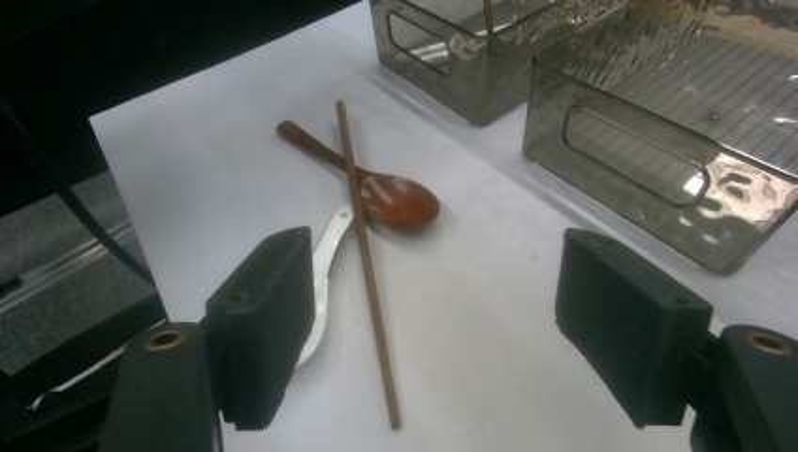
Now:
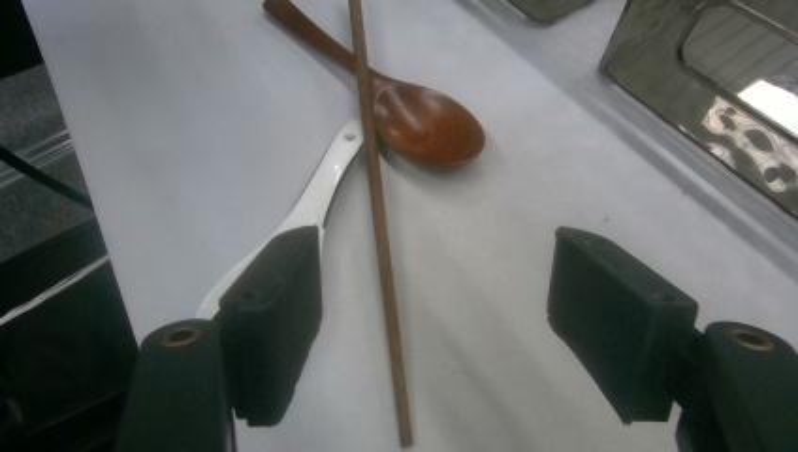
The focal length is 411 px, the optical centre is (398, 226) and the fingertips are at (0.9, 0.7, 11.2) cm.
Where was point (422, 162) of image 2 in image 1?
[397, 227]
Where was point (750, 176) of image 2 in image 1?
[634, 218]
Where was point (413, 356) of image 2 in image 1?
[398, 364]
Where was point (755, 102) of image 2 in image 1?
[620, 169]
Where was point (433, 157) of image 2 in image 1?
[405, 222]
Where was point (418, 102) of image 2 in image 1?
[392, 186]
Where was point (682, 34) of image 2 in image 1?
[563, 127]
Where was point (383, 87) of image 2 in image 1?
[366, 178]
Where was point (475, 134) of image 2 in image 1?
[433, 204]
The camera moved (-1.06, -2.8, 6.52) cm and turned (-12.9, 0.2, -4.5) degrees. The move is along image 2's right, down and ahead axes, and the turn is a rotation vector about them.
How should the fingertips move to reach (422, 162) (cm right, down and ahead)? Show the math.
Match in image 1: (397, 227)
Lens distortion: small
Corrected for the turn = (397, 227) rotated by (12.9, -0.2, 4.5) degrees = (399, 133)
Disparity in y = 133 - 162 = -29 px
Pixels from centre = 133 - 226 = -93 px
Depth = (focal length * move down - pixels from centre * move ahead) / disparity = (411 * (-2.8) - (-93) * 6.52) / (-29) = (-1150.8 - (-606.36)) / (-29) = -544.44 / (-29) = 18.8 cm
Right of the camera = (x - centre x) * depth / focal length = (422 - 398) * 18.8 / 411 = 1.1 cm
Down from the camera = (y - centre y) * depth / focal length = (162 - 226) * 18.8 / 411 = -2.9 cm
From the fingertips = (right, down, depth) - fingertips = (1.1, -2.9, 18.8) - (0.9, 0.7, 11.2) = (0.2, -3.6, 7.6) cm
Is that point where the fingertips would close? no
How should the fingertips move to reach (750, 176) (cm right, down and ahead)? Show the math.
Match in image 1: (634, 218)
Lens distortion: small
Corrected for the turn = (634, 218) rotated by (12.9, -0.2, 4.5) degrees = (642, 143)
Disparity in x = 642 - 750 = -108 px
Pixels from centre = 642 - 398 = 244 px
Depth = (focal length * move right - pixels from centre * move ahead) / disparity = (411 * (-1.06) - 244 * 6.52) / (-108) = (-435.66 - 1590.88) / (-108) = -2026.54 / (-108) = 18.8 cm
Right of the camera: about 16.3 cm
Down from the camera: about -2.3 cm
From the fingertips = (right, down, depth) - fingertips = (16.3, -2.3, 18.8) - (0.9, 0.7, 11.2) = (15.4, -3.0, 7.6) cm
Is that point where the fingertips would close? no
